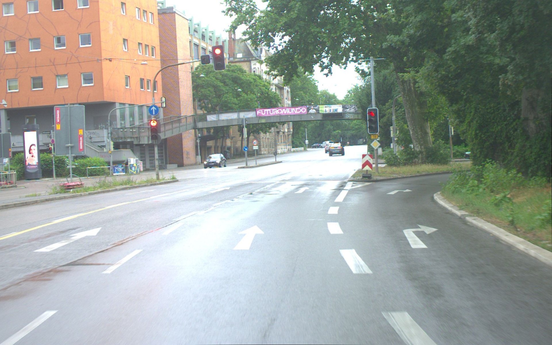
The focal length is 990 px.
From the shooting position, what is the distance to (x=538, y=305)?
972 centimetres

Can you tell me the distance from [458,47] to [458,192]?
15.0ft

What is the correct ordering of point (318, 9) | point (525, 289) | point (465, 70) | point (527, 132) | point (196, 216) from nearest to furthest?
point (525, 289)
point (196, 216)
point (465, 70)
point (527, 132)
point (318, 9)

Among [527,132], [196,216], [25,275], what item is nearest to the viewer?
[25,275]

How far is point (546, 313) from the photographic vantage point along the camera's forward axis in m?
9.27

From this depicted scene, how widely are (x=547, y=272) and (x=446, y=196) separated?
19.7 meters

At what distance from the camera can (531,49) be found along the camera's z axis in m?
22.5

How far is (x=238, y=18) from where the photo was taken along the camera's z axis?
60424 mm

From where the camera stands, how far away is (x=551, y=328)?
8.60 metres

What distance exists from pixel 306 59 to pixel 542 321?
50191mm

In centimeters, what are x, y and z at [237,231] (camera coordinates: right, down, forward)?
(-71, 120, 1894)

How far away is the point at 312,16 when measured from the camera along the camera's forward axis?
55617mm

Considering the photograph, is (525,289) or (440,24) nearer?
(525,289)

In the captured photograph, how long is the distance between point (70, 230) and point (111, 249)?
14.6 feet

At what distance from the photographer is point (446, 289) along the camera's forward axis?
10795mm

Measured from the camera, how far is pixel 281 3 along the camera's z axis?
56.8m

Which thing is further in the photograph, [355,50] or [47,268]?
[355,50]

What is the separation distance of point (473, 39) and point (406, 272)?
16871mm

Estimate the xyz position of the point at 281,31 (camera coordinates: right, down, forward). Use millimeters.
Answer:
(412, -7975, 57364)

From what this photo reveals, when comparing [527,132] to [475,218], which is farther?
[527,132]

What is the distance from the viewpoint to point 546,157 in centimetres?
3056

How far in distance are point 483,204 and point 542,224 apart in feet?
22.0

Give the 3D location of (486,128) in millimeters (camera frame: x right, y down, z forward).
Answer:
(7695, -1436, 35647)
